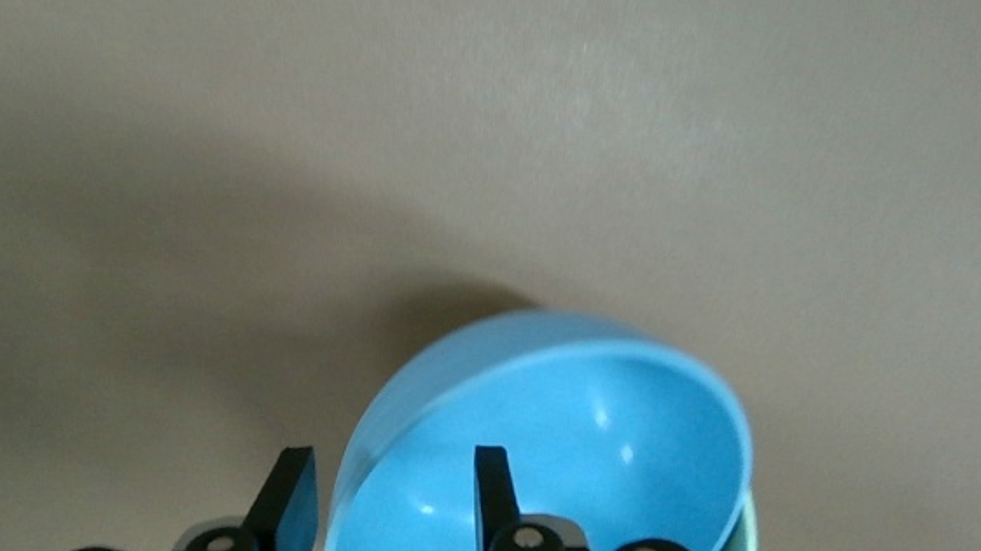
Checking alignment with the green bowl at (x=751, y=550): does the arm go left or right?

right

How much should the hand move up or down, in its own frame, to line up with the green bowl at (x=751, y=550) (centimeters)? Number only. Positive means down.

5.7

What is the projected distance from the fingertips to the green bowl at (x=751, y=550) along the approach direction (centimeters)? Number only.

6.7

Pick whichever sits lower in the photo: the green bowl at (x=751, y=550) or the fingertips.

the green bowl at (x=751, y=550)

